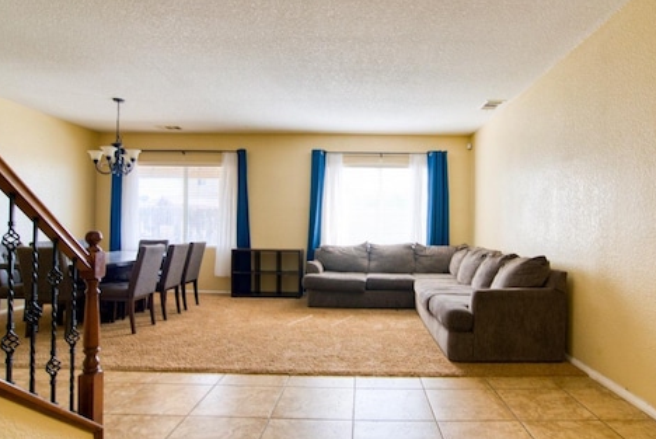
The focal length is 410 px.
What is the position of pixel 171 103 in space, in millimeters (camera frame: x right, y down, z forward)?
(-1804, -1353, 4969)

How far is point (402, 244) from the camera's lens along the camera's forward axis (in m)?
5.95

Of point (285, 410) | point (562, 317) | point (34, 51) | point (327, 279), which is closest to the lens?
point (285, 410)

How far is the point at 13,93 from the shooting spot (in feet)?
15.8

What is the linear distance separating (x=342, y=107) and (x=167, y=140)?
10.6 ft

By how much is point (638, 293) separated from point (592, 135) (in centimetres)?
118

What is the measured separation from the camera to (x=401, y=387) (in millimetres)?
2680

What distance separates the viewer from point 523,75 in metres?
3.64

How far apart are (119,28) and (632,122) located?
3.57m

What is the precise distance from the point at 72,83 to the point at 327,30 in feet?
9.57

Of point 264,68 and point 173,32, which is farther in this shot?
point 264,68

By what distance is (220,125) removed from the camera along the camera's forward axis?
6001 mm

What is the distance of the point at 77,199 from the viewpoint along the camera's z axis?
6.33 metres

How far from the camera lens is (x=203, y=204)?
660 cm

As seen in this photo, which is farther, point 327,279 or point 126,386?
point 327,279

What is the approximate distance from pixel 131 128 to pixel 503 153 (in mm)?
5329

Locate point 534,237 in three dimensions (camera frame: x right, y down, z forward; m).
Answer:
(2.04, 0.18, 3.83)

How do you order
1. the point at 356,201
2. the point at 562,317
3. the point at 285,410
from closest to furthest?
the point at 285,410 < the point at 562,317 < the point at 356,201

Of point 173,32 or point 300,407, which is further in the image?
point 173,32

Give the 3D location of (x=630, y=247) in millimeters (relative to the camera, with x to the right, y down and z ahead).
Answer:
(1903, 177, 2392)

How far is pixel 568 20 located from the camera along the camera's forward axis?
8.77ft

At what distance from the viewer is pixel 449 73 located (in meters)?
3.68

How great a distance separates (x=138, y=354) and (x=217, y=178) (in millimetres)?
3618
